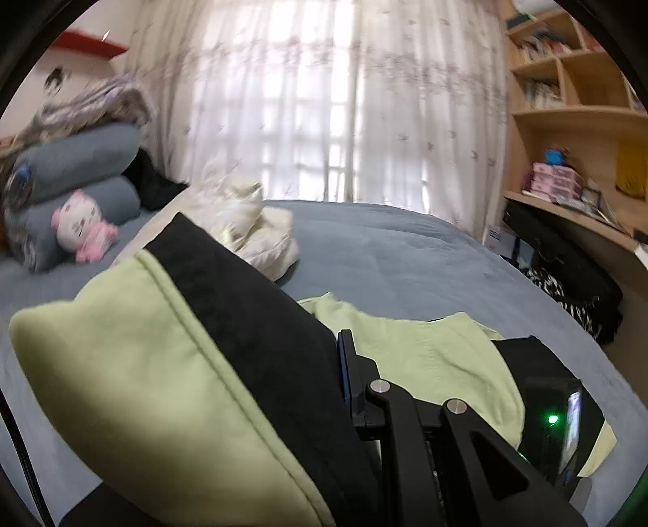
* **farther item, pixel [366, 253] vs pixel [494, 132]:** pixel [494, 132]
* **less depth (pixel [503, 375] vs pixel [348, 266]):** pixel [503, 375]
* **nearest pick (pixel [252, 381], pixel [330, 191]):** pixel [252, 381]
